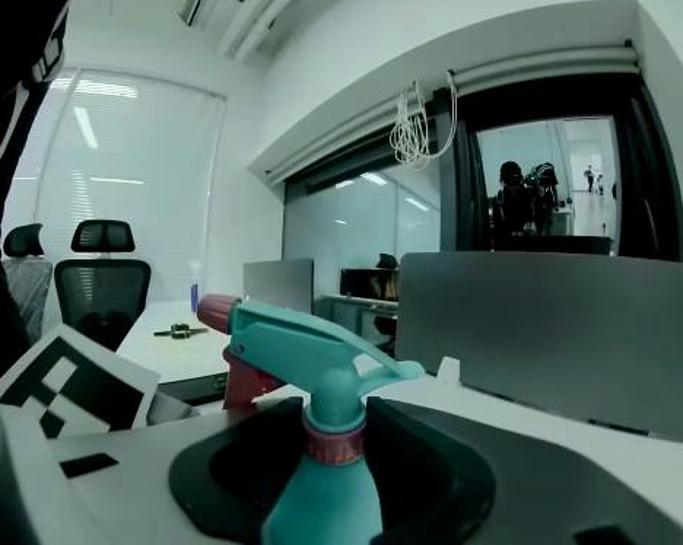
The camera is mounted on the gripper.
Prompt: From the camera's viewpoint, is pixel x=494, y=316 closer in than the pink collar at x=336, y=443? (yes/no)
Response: No

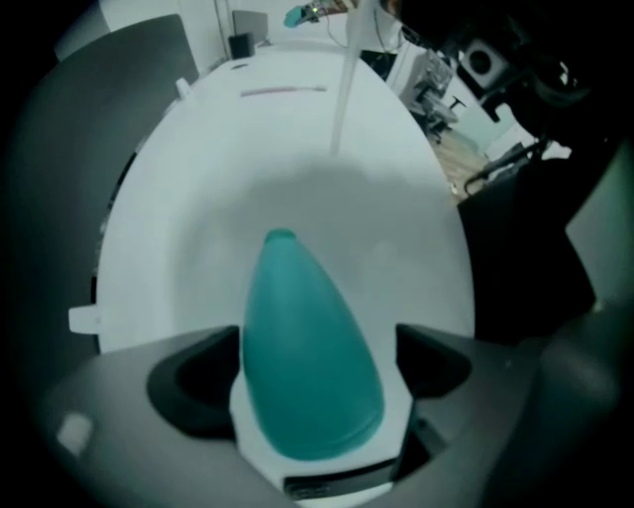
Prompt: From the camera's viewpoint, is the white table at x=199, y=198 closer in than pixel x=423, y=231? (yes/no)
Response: Yes

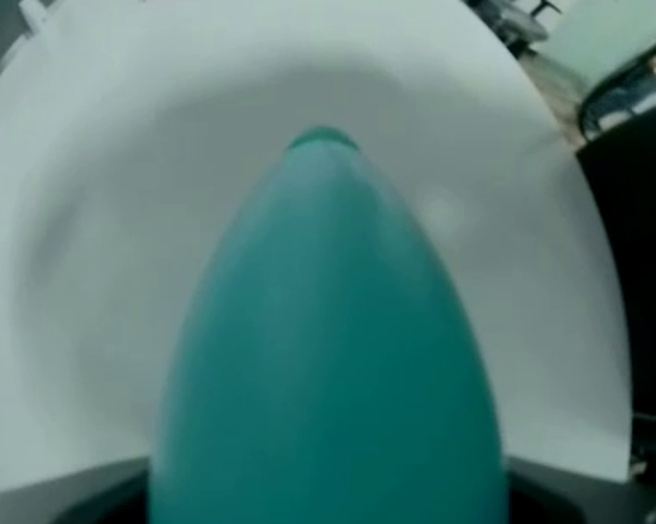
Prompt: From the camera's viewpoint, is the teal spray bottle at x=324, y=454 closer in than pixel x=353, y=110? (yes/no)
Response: Yes

